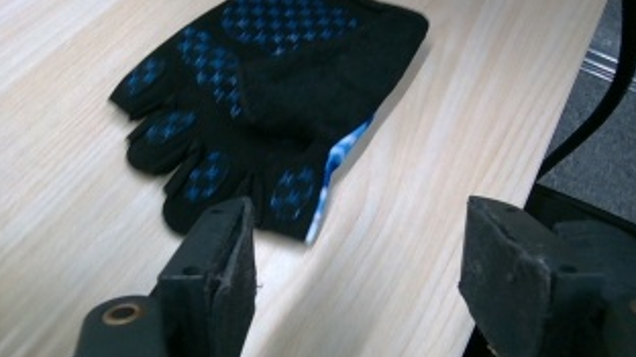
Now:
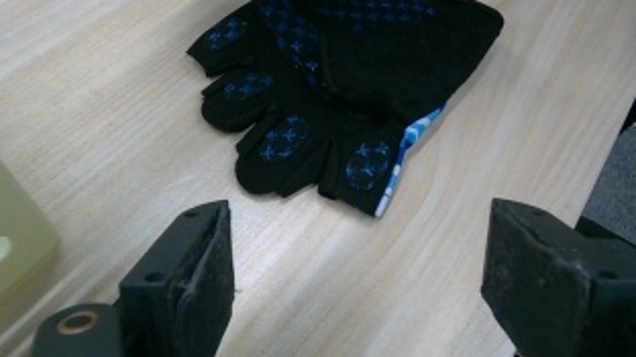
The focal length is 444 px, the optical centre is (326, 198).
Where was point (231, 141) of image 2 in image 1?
[158, 184]
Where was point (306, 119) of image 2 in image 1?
[230, 153]
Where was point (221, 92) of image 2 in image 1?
[143, 136]
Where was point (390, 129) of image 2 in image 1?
[313, 153]
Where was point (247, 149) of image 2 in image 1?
[173, 191]
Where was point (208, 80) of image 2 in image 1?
[133, 124]
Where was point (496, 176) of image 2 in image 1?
[431, 184]
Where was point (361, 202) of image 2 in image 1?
[291, 231]
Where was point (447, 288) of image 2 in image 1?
[384, 307]
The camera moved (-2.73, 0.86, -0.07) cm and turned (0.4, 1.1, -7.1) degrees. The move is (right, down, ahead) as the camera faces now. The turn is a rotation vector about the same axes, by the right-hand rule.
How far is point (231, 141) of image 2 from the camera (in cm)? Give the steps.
Match in image 1: (158, 184)
Lens distortion: small
Without the rotation = (158, 184) rotated by (-0.4, -1.1, 7.1) degrees = (151, 166)
Parallax in x = 151 - 231 = -80 px
Pixels from centre = 151 - 326 = -175 px
Depth = (focal length * move right - pixels from centre * move ahead) / parallax = (444 * (-2.73) - (-175) * (-0.07)) / (-80) = (-1212.12 - 12.25) / (-80) = -1224.37 / (-80) = 15.3 cm
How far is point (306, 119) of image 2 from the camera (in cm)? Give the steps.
Match in image 1: (230, 153)
Lens distortion: small
Without the rotation = (230, 153) rotated by (-0.4, -1.1, 7.1) degrees = (227, 144)
Parallax in x = 227 - 306 = -79 px
Pixels from centre = 227 - 326 = -99 px
Depth = (focal length * move right - pixels from centre * move ahead) / parallax = (444 * (-2.73) - (-99) * (-0.07)) / (-79) = (-1212.12 - 6.93) / (-79) = -1219.05 / (-79) = 15.4 cm
